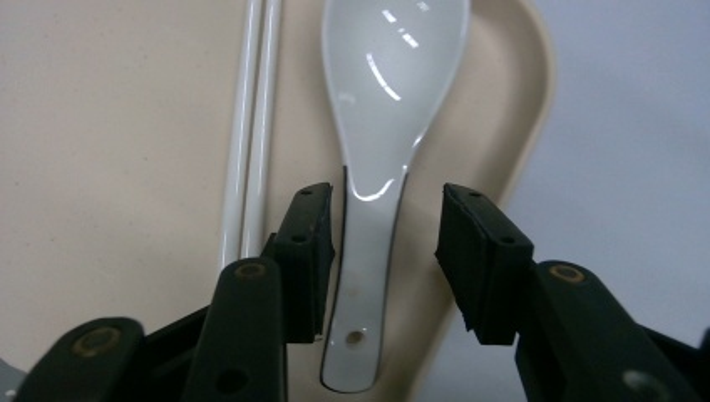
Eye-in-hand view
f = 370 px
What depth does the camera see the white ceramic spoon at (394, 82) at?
10.8cm.
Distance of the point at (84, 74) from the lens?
Estimated at 11.2cm.
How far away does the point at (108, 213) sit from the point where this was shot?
Close to 11.1cm.
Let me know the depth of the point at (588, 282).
Approximately 6.5cm.
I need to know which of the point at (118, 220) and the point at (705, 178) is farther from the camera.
My answer is the point at (705, 178).
